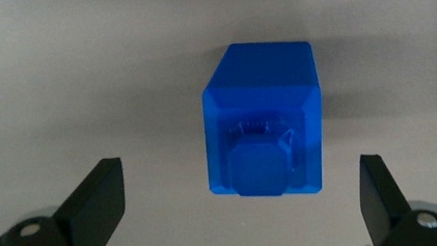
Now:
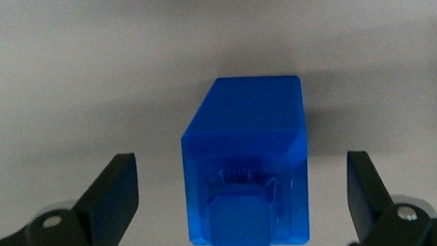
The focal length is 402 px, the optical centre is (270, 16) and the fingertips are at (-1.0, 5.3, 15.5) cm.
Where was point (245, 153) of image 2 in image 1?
[263, 107]
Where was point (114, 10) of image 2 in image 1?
out of view
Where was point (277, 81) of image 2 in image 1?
[289, 46]
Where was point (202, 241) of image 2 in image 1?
[222, 188]
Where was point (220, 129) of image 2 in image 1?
[239, 85]
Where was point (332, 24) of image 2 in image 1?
out of view
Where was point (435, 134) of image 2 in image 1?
out of view
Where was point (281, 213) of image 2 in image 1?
[296, 163]
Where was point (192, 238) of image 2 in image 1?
[212, 187]
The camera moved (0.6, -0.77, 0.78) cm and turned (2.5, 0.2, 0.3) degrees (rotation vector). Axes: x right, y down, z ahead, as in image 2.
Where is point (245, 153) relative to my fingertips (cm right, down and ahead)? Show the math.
Same point in image 1: (263, 107)
Lens distortion: small
Without the rotation = (263, 107) rotated by (-2.5, -0.2, -0.3) degrees = (262, 126)
Shift in y = 126 - 153 = -27 px
Pixels from centre = 126 - 16 = 110 px
Depth = (focal length × move down - pixels from centre × move ahead) / shift = (402 × (-0.77) - 110 × 0.78) / (-27) = (-309.54 - 85.8) / (-27) = -395.34 / (-27) = 14.6 cm
Right of the camera = (x - centre x) × depth / focal length = (245 - 270) × 14.6 / 402 = -0.9 cm
Down from the camera = (y - centre y) × depth / focal length = (153 - 16) × 14.6 / 402 = 5.0 cm
Offset = (right, down, depth) - fingertips = (-0.9, 5.0, 14.6) - (-1.0, 5.3, 15.5) = (0.1, -0.3, -0.9) cm
Would closing now pinch that exact spot? yes
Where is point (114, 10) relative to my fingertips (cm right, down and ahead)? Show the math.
Same point in image 1: out of view, so can't triangulate
Depth by eye ≈ 21.2 cm
Right of the camera = (x - centre x) × depth / focal length = (114 - 270) × 21.2 / 402 = -8.2 cm
Down from the camera = (y - centre y) × depth / focal length = (10 - 16) × 21.2 / 402 = -0.3 cm
Offset = (right, down, depth) - fingertips = (-8.2, -0.3, 21.2) - (-1.0, 5.3, 15.5) = (-7.2, -5.6, 5.7) cm
Would closing now pinch that exact spot? no
